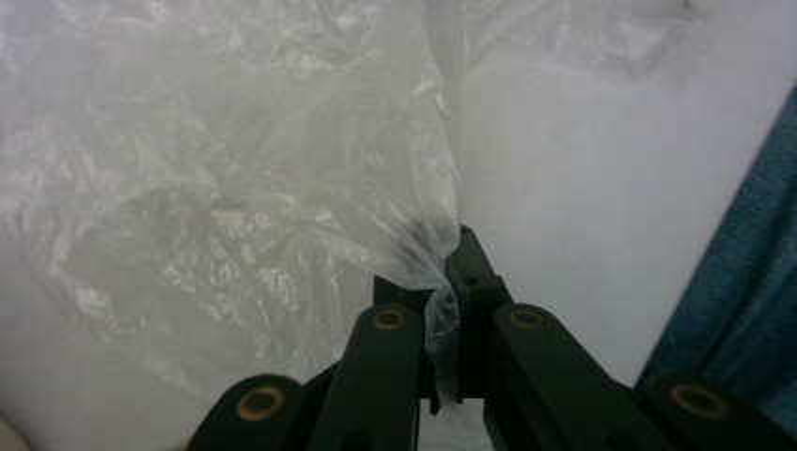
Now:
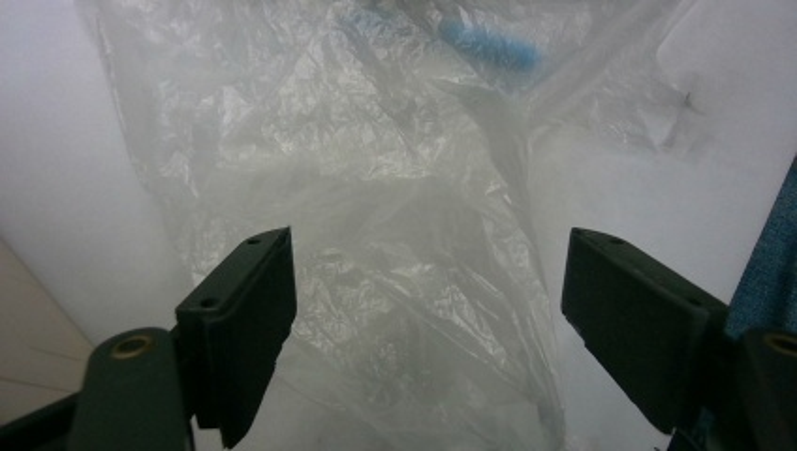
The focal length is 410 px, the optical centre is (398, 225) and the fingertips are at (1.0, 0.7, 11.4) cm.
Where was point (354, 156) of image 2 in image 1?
[252, 29]
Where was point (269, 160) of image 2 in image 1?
[131, 26]
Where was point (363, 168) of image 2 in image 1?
[264, 47]
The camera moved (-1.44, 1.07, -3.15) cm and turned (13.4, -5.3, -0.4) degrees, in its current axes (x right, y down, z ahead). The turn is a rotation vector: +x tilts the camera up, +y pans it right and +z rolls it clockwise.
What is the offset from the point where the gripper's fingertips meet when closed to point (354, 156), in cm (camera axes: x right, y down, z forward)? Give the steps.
Same point in image 1: (252, 29)
Lens distortion: small
Without the rotation = (252, 29) rotated by (-13.4, 5.3, 0.4) degrees = (304, 139)
Disparity in x = 304 - 354 = -50 px
Pixels from centre = 304 - 398 = -94 px
Depth = (focal length * move right - pixels from centre * move ahead) / disparity = (410 * (-1.44) - (-94) * (-3.15)) / (-50) = (-590.4 - 296.1) / (-50) = -886.5 / (-50) = 17.7 cm
Right of the camera = (x - centre x) * depth / focal length = (354 - 398) * 17.7 / 410 = -1.9 cm
Down from the camera = (y - centre y) * depth / focal length = (156 - 225) * 17.7 / 410 = -3.0 cm
From the fingertips = (right, down, depth) - fingertips = (-1.9, -3.0, 17.7) - (1.0, 0.7, 11.4) = (-2.9, -3.7, 6.3) cm
Between the fingers? no
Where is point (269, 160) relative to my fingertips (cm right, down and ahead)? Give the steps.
Same point in image 1: (131, 26)
Lens distortion: small
Without the rotation = (131, 26) rotated by (-13.4, 5.3, 0.4) degrees = (201, 140)
Disparity in x = 201 - 269 = -68 px
Pixels from centre = 201 - 398 = -197 px
Depth = (focal length * move right - pixels from centre * move ahead) / disparity = (410 * (-1.44) - (-197) * (-3.15)) / (-68) = (-590.4 - 620.55) / (-68) = -1210.95 / (-68) = 17.8 cm
Right of the camera = (x - centre x) * depth / focal length = (269 - 398) * 17.8 / 410 = -5.6 cm
Down from the camera = (y - centre y) * depth / focal length = (160 - 225) * 17.8 / 410 = -2.8 cm
From the fingertips = (right, down, depth) - fingertips = (-5.6, -2.8, 17.8) - (1.0, 0.7, 11.4) = (-6.6, -3.5, 6.4) cm
Between the fingers? no
